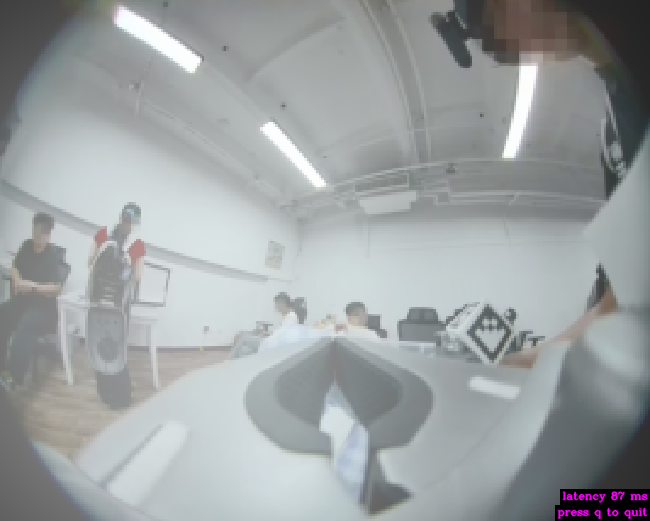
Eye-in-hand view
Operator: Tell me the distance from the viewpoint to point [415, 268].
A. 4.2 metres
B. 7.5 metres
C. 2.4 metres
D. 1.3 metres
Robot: C
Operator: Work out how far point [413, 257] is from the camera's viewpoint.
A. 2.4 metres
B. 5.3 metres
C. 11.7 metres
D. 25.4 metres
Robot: A
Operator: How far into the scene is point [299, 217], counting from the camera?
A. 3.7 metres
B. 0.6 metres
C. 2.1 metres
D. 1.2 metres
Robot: A
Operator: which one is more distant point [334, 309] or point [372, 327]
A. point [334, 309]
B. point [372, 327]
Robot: A
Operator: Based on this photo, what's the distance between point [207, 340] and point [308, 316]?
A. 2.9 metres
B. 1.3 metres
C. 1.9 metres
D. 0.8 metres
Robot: C
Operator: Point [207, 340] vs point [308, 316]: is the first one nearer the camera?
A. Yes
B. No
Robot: A
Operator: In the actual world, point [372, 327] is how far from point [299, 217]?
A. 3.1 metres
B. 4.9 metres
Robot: A
